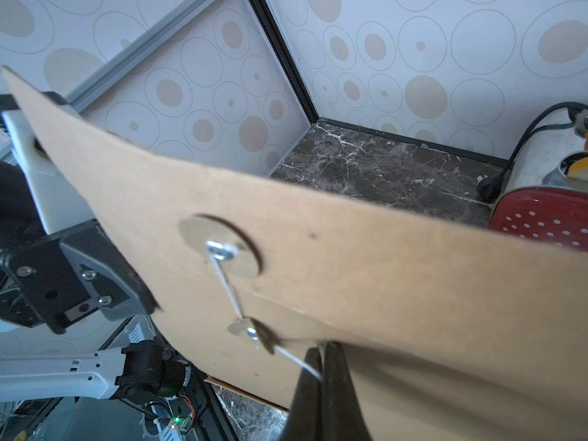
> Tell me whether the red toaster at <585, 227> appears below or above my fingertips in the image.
above
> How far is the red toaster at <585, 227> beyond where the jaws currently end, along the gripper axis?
17.6 cm
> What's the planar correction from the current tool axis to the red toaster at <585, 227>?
28.2 cm to the right, then 4.2 cm down
